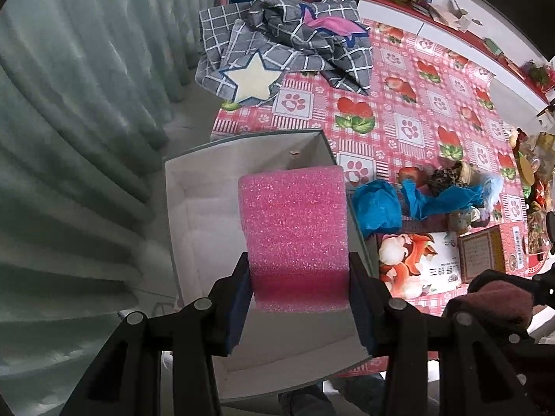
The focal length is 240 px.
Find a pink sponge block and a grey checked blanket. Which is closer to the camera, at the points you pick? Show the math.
Pink sponge block: pixel (293, 212), depth ≈ 10.0 cm
Grey checked blanket: pixel (293, 36), depth ≈ 38.3 cm
Depths: 10.0 < 38.3
Closer to the camera: pink sponge block
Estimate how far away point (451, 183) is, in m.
0.36
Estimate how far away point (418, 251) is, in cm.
29.0
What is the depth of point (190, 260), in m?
0.27
